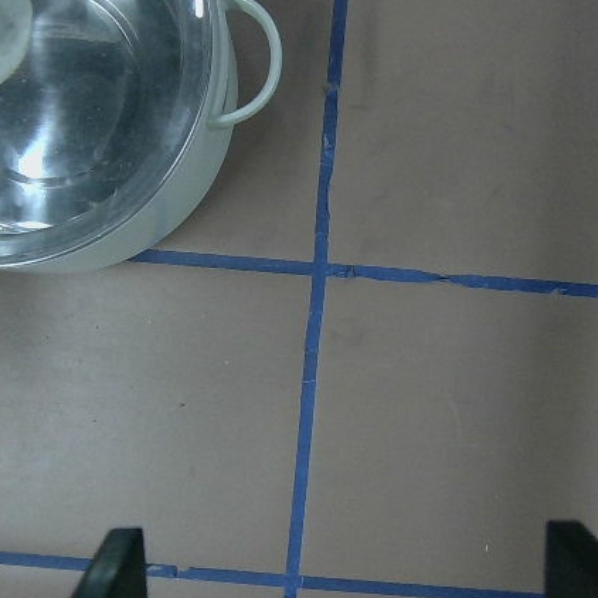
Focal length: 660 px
Query: Please state the horizontal and vertical adjustment that aligns the gripper's axis with the lid at 20,98. In centimetres, please.
Result: 15.9 cm left; 14.6 cm up
Query: Would the lid at 20,98 remain out ahead of the end effector after it moves 9 cm forward? Write 1 for yes and 0 for no.
Result: 1
